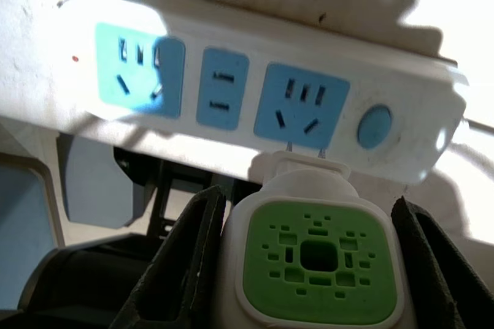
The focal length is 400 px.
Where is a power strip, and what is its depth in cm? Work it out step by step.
Pixel: (201, 69)
Opposite edges: (61, 40), (458, 124)
Apparent size = sqrt((458 - 61)**2 + (124 - 40)**2) = 406 px
True size ~ 16.8 cm
Distance = focal length * true size / apparent size = 400 * 16.8 / 406 = 16.6 cm
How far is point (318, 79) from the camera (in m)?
0.163
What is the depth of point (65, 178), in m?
0.857
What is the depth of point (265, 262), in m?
0.082
